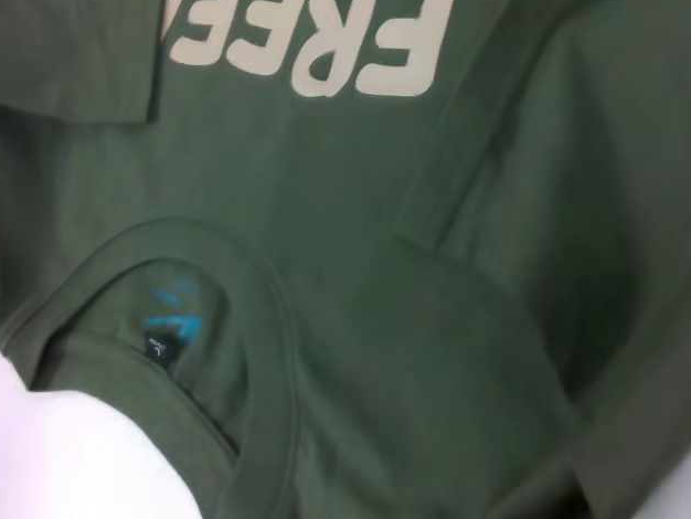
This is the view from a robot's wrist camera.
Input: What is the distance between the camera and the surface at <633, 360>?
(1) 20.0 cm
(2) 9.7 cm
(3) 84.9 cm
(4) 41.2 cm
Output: (1) 20.0 cm
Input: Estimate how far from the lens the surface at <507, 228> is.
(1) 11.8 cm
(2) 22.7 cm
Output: (2) 22.7 cm
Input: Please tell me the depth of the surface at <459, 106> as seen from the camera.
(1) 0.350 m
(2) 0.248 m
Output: (2) 0.248 m
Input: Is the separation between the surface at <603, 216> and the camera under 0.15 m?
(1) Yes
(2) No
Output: (2) No
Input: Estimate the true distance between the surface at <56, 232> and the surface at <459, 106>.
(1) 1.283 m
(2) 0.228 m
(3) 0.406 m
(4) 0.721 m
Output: (2) 0.228 m
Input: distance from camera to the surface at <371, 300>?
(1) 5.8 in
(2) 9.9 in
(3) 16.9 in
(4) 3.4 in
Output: (2) 9.9 in
